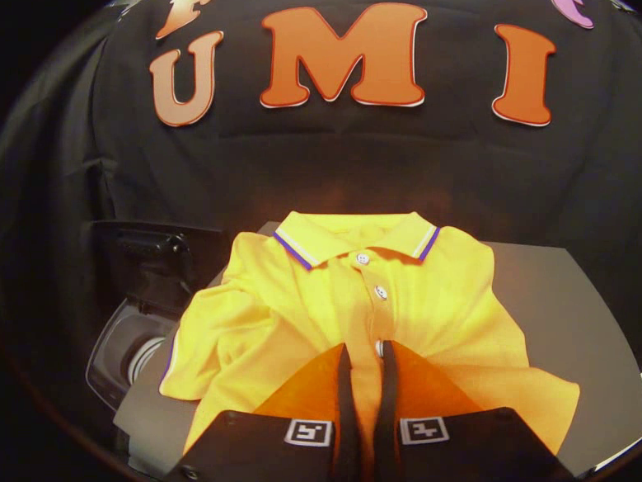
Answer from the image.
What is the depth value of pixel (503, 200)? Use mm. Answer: 542 mm
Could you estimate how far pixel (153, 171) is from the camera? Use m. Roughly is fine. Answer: 0.82 m
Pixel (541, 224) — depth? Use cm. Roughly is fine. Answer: 54 cm
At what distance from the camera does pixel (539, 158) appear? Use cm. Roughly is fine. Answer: 45 cm
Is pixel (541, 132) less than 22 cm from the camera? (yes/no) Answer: no
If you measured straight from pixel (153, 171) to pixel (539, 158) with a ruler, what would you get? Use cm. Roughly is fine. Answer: 118 cm
